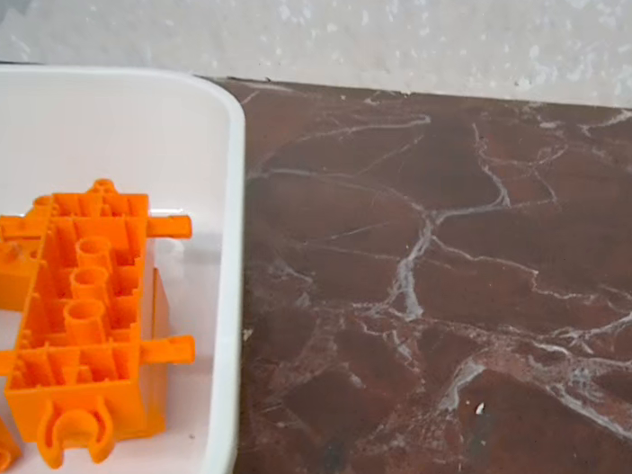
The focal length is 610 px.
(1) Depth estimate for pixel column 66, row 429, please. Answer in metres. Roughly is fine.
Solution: About 0.18 m
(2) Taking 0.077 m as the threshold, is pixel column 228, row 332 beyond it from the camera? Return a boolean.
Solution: True
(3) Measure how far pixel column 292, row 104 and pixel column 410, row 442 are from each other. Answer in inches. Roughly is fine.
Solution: About 11 in
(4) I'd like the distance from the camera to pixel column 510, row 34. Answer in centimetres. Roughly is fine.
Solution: About 45 cm
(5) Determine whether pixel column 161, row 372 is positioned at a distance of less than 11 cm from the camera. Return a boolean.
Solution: False
